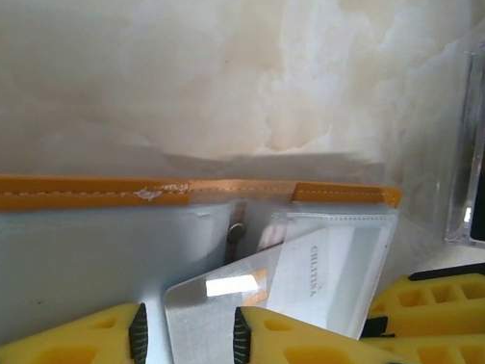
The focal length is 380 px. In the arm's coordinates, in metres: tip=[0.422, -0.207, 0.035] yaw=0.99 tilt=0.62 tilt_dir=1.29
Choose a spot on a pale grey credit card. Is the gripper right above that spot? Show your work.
Pale grey credit card: pixel (200, 337)
Where the gripper would land: (183, 316)
Gap right in the image ≈ 0.005 m
Gap up in the image ≈ -0.008 m
Image right, in the arm's axes = (cos(yaw), sin(yaw)) = (cos(0.99), sin(0.99)) = (0.549, 0.836)
Image up, in the arm's axes = (-sin(yaw), cos(yaw)) = (-0.836, 0.549)
Move = gap right * image right + gap up * image up = 0.005 * (0.549, 0.836) + (-0.008) * (-0.836, 0.549) = (0.009, 0.000) m
New position = tip + move = (0.422, -0.207) + (0.009, 0.000) = (0.431, -0.207) m
Length of the move = sqrt(0.009^2 + 0.000^2) = 0.009 m
Lined up (within 0.02 m)? 0.009 < 0.02, so yes
